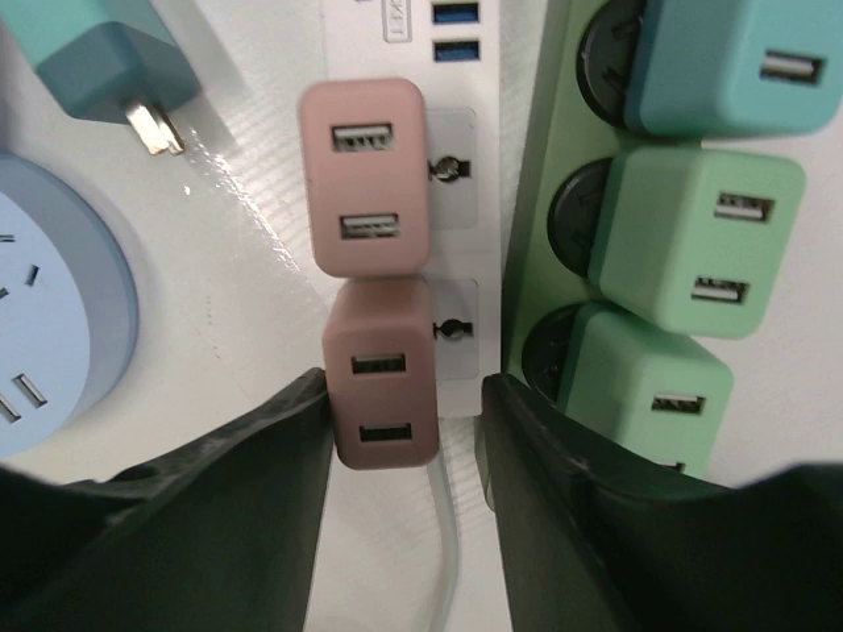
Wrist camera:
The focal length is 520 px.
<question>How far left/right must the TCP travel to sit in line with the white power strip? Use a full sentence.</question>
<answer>The arm's lateral step to align the jaws with the white power strip is 0.9 cm to the left.</answer>
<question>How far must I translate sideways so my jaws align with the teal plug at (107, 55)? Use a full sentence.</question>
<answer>Centering the tool tip on the teal plug at (107, 55) calls for a sideways translation of 7.7 cm to the left.</answer>
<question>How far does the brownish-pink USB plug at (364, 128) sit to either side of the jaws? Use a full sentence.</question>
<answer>To be in line with the brownish-pink USB plug at (364, 128), the fingertips should slide 0.8 cm to the left.</answer>
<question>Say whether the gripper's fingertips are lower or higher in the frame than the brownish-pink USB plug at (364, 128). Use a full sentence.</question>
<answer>The gripper's fingertips are lower in the frame.</answer>
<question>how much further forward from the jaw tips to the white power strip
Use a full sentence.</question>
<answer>The along-axis distance from the fingertips to the white power strip works out to 6.3 cm.</answer>
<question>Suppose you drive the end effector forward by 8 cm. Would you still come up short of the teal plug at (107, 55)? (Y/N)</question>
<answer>N</answer>
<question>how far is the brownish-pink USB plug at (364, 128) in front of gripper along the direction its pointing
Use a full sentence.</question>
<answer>Projected onto the approach axis, the distance from the fingertips to the brownish-pink USB plug at (364, 128) comes to 1.2 cm.</answer>
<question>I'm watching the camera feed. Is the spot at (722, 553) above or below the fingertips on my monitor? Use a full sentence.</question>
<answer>The spot at (722, 553) appears below the fingertips in the photo.</answer>
